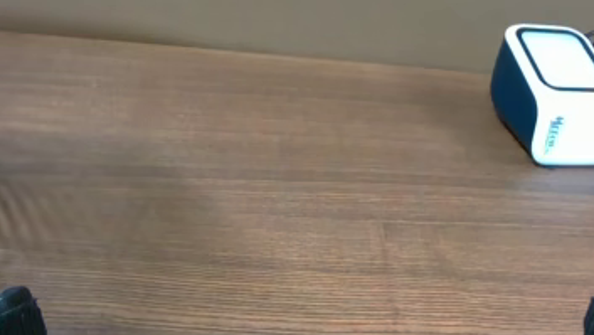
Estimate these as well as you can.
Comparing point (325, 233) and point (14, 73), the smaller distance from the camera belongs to point (325, 233).
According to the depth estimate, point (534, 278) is 35.7 cm from the camera.
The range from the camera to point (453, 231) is 39.0 cm.
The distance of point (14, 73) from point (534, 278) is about 48.4 cm.
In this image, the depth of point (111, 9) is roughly 59.1 cm.
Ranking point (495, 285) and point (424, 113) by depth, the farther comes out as point (424, 113).
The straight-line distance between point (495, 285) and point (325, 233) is 11.5 cm.
